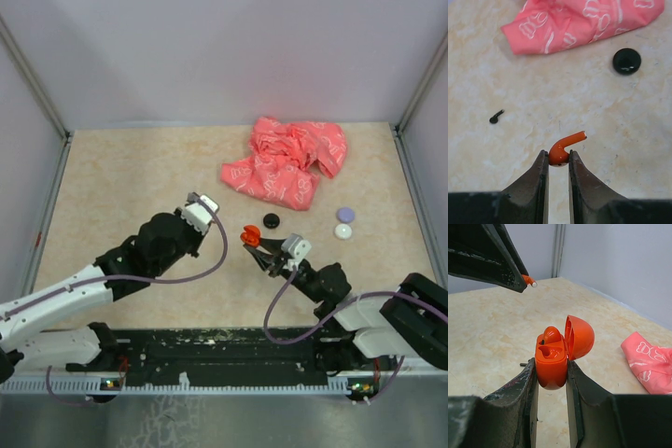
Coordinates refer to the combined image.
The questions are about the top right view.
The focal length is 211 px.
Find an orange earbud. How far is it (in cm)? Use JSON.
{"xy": [557, 153], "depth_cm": 13.7}
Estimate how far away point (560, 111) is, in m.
0.37
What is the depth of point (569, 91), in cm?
37.8
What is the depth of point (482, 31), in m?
0.45
